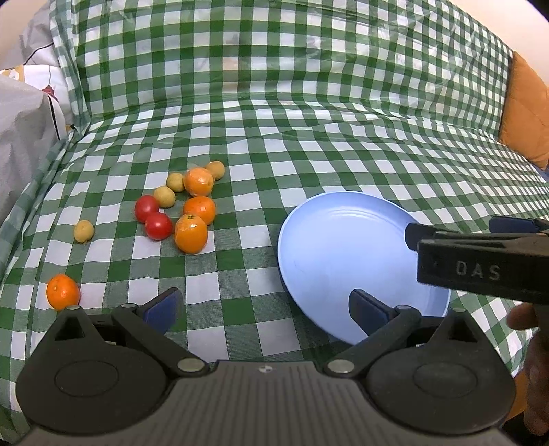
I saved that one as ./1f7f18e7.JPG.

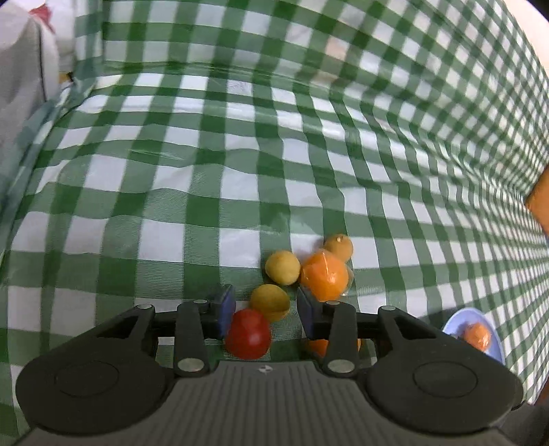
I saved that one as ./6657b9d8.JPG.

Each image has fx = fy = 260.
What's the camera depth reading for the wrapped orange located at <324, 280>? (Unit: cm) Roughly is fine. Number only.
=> 18
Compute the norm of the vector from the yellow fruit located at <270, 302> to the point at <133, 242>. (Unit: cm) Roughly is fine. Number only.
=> 11
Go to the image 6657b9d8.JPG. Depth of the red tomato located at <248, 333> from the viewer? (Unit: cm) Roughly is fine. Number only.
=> 15
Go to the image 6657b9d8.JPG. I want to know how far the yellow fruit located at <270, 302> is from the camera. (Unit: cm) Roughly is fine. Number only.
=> 17
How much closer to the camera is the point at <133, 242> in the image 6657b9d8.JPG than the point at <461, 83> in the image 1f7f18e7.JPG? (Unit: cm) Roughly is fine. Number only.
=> 36
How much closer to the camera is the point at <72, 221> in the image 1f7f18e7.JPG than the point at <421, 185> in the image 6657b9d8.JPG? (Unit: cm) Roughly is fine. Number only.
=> 7
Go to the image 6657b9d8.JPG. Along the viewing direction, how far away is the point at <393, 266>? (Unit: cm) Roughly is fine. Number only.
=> 24
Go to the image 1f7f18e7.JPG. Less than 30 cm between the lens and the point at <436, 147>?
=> No.
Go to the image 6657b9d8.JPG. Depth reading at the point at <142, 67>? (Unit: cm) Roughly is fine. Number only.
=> 26
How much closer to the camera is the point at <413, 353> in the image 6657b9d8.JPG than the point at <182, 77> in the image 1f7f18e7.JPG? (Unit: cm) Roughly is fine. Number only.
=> 39
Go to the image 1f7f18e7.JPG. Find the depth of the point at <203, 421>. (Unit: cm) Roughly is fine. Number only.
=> 4
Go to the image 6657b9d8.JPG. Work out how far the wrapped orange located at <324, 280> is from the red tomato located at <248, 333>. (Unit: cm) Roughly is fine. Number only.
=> 7
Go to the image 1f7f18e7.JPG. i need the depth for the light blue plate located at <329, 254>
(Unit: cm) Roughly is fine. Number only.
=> 27
